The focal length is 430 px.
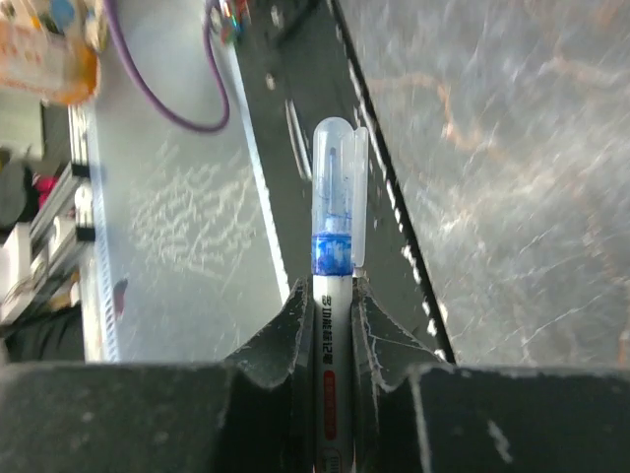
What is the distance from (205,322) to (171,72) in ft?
0.972

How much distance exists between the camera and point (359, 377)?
94mm

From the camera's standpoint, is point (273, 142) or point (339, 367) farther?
point (273, 142)

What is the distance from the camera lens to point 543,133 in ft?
0.697

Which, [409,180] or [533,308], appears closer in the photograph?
[533,308]

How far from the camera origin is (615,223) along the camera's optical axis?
0.187 m

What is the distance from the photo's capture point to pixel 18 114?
4.112 metres

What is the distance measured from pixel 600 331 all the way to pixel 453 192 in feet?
0.344

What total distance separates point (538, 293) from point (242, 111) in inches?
11.78

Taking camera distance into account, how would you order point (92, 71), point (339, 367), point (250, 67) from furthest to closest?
1. point (92, 71)
2. point (250, 67)
3. point (339, 367)

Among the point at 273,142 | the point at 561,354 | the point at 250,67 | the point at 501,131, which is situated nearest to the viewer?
the point at 561,354

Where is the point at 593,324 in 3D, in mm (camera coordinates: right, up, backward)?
(132, -42, -192)

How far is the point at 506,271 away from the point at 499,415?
0.695 feet

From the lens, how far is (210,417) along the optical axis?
0.035 meters

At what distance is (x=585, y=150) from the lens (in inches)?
7.81

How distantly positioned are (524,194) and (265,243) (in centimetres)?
21.4

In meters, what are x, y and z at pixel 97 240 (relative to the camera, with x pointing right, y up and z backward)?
(-0.318, -0.007, -0.643)

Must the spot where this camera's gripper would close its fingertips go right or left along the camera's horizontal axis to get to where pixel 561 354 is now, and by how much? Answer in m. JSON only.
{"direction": "right", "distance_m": 0.114}

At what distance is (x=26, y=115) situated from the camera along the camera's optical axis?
4.118 m

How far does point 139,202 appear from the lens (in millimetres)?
550

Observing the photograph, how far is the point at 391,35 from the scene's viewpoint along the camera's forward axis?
0.940ft

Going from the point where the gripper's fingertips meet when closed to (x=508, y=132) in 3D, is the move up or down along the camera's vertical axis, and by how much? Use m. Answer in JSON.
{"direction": "up", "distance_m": 0.074}

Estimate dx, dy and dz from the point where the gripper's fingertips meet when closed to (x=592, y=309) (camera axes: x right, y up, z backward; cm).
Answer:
(12.4, -1.7, -4.3)

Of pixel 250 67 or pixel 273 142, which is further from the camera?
pixel 250 67

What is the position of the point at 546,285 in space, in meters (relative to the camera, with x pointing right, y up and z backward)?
(0.117, -0.025, -0.208)

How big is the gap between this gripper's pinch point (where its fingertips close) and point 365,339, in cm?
6.0

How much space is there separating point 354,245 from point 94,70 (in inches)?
27.71
